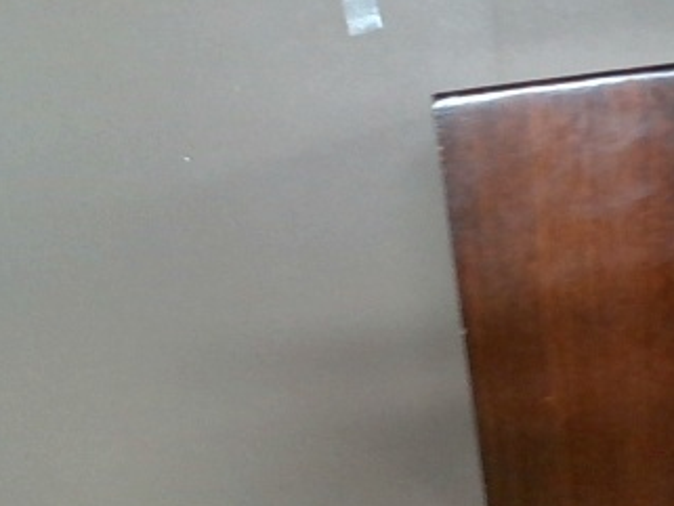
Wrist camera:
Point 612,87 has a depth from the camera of 36 centimetres.
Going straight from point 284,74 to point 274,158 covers 6 centimetres.
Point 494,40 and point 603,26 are 8 centimetres apart.
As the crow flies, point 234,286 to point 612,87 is 35 centimetres.
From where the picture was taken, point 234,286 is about 63 centimetres away.
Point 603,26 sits 55 centimetres from the camera.
